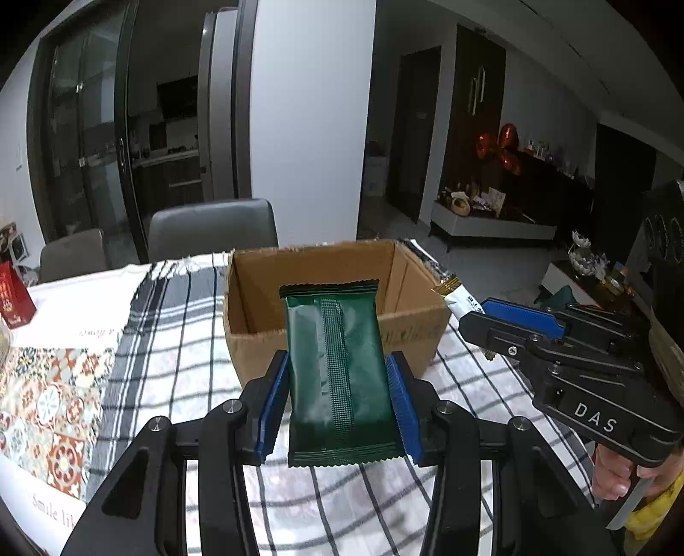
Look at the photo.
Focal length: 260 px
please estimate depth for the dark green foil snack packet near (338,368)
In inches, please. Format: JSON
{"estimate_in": 4.4}

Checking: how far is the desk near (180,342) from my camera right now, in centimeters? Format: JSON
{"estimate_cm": 37.0}

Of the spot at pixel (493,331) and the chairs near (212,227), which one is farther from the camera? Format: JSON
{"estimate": "chairs near (212,227)"}

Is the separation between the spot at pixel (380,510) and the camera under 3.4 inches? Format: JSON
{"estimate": false}

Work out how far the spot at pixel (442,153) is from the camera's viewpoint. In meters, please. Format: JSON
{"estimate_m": 2.134}

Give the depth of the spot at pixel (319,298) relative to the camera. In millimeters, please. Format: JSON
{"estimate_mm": 129}

